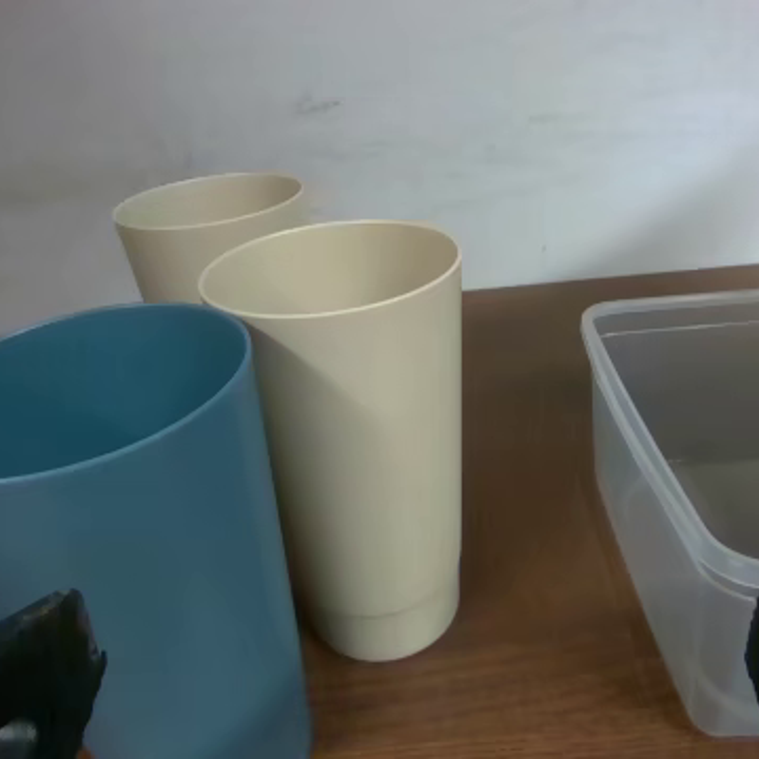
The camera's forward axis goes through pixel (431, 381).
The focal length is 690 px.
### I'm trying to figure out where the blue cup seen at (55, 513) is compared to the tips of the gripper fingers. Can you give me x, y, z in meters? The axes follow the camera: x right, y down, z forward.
-0.088, -0.003, 0.065

